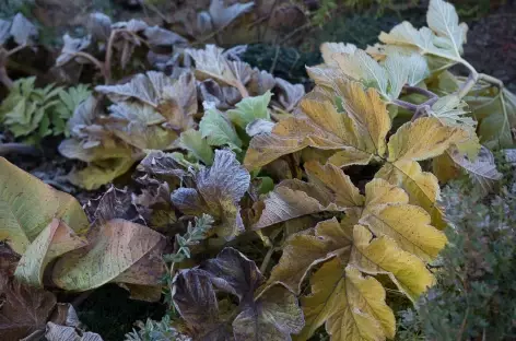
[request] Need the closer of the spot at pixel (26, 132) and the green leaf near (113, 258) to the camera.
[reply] The green leaf near (113, 258) is closer to the camera.
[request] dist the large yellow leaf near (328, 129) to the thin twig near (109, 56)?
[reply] Looks like 0.72 m.
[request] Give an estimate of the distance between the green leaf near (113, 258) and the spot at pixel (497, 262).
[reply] Around 0.51 m, point to point.
